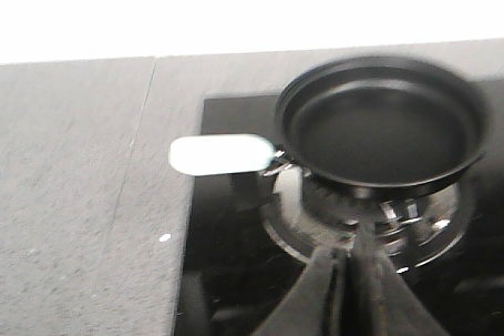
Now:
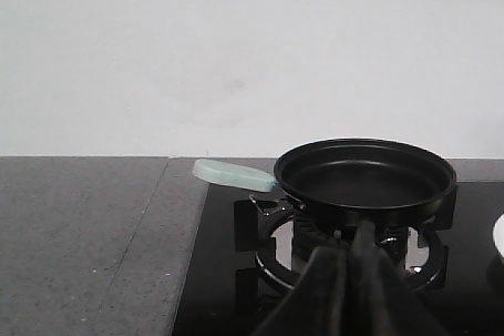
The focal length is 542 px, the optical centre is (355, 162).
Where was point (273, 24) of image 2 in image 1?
out of view
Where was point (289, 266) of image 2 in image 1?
[298, 226]
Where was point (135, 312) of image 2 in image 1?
[132, 295]
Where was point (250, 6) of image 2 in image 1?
out of view
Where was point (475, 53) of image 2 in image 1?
out of view
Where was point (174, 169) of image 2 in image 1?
[163, 74]
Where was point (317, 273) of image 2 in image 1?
on the gripper
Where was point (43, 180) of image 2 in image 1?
[18, 100]
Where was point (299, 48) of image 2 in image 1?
out of view
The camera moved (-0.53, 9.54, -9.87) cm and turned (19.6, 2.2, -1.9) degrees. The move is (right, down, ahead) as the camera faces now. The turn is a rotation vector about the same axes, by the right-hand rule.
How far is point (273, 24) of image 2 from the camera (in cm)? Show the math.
Same point in image 1: out of view, so can't triangulate
Depth ≈ 69.2 cm
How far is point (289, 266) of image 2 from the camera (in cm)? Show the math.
Same point in image 1: (298, 226)
Lens distortion: small
Without the rotation = (298, 226) rotated by (-19.6, -2.2, 1.9) degrees = (264, 429)
Parallax in y = 429 - 266 = 163 px
Pixels from centre = 429 - 162 = 267 px
Depth = (focal length × move down - pixels from centre × move ahead) / parallax = (542 × 9.54 - 267 × (-9.87)) / 163 = (5170.68 - (-2635.29)) / 163 = 7805.97 / 163 = 47.9 cm
